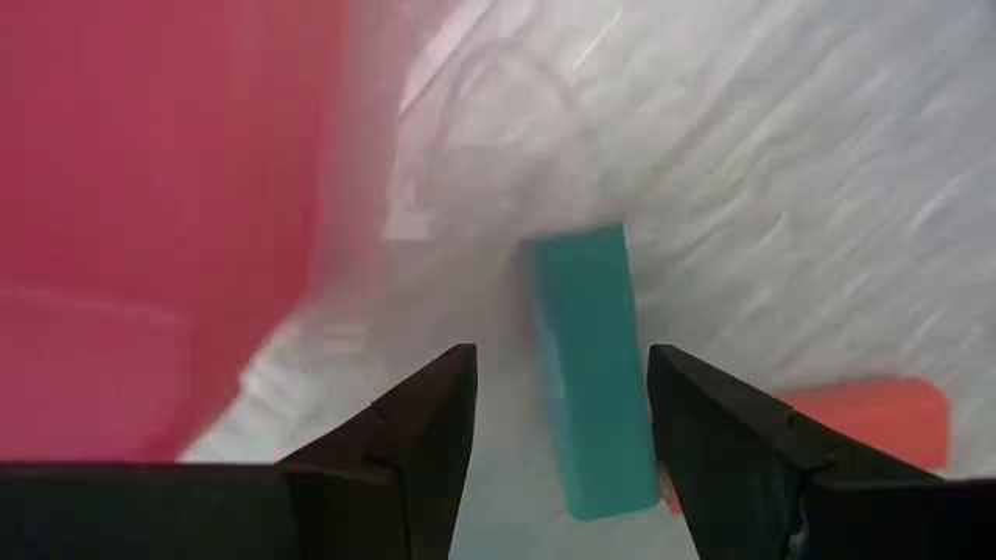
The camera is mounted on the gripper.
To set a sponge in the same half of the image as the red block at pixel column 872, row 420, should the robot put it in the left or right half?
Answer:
right
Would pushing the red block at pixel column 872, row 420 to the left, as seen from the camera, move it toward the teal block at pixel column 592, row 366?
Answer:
yes
